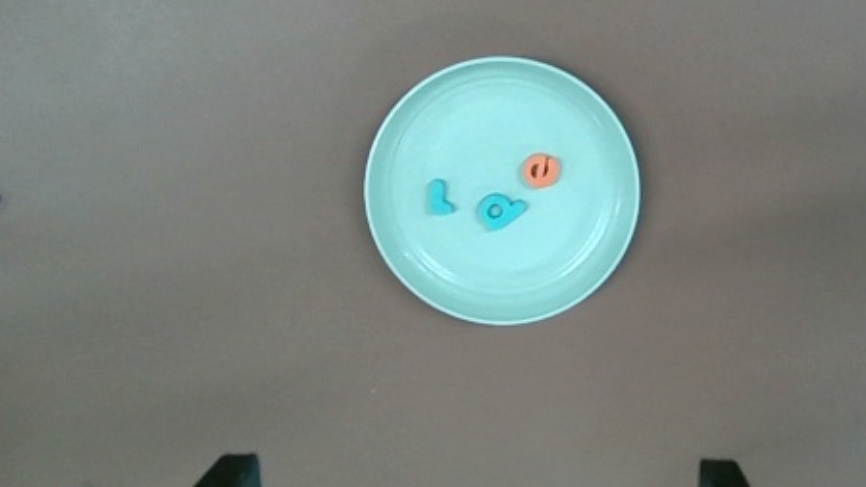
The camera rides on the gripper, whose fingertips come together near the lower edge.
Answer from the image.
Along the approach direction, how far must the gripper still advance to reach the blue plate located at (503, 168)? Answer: 15.8in
